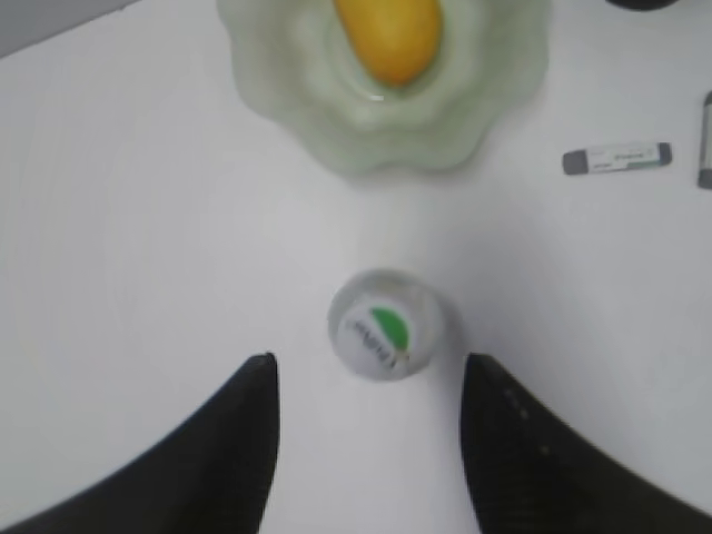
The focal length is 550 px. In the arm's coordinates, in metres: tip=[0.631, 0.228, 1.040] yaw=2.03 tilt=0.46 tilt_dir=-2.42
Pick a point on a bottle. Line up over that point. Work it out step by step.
Bottle: pixel (386, 317)
Where the gripper would land: (392, 357)
Offset right in the image ≈ -0.002 m
Offset up in the image ≈ 0.014 m
Image right, in the arm's axes = (cos(yaw), sin(yaw)) = (cos(2.03), sin(2.03)) = (-0.443, 0.896)
Image up, in the arm's axes = (-sin(yaw), cos(yaw)) = (-0.896, -0.443)
Move = offset right · image right + offset up · image up = -0.002 · (-0.443, 0.896) + 0.014 · (-0.896, -0.443) = (-0.012, -0.008) m
Target = tip + move = (0.631, 0.228) + (-0.012, -0.008) = (0.619, 0.220) m
Distance to move = √((-0.012)² + (-0.008)²) = 0.014 m
Lined up before moving (within 0.02 m)? 0.014 < 0.02, so yes
